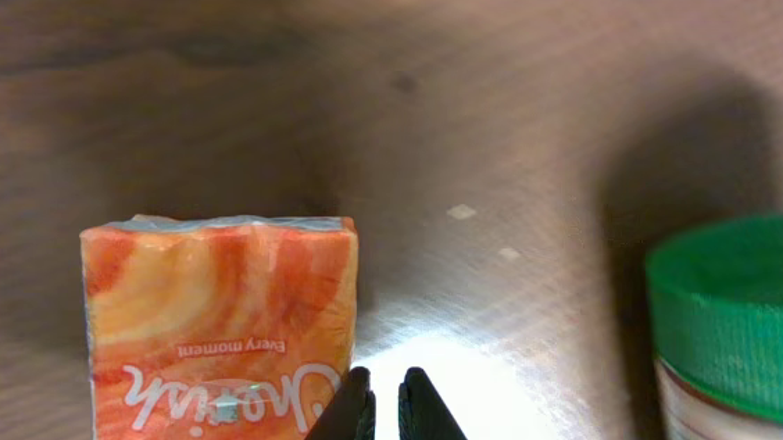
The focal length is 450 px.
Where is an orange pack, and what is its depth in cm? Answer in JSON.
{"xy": [220, 294], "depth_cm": 8.5}
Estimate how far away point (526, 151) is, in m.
0.119
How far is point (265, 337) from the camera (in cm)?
8.8
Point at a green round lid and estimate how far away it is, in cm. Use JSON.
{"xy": [735, 274], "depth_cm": 9.7}
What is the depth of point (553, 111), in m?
0.119
